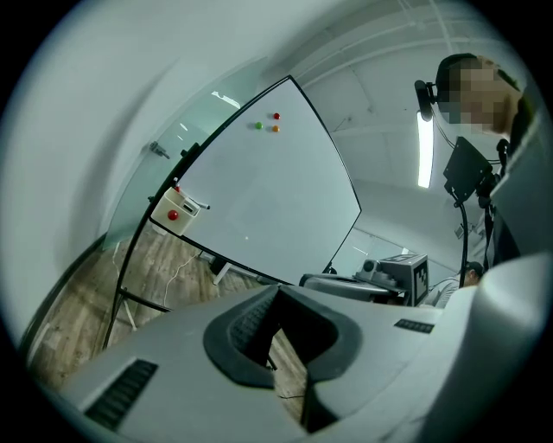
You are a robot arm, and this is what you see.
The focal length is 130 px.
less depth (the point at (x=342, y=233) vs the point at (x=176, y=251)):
The point at (x=342, y=233)
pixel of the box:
(x=172, y=208)
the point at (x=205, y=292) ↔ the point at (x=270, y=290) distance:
1.710 meters
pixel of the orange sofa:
Not found
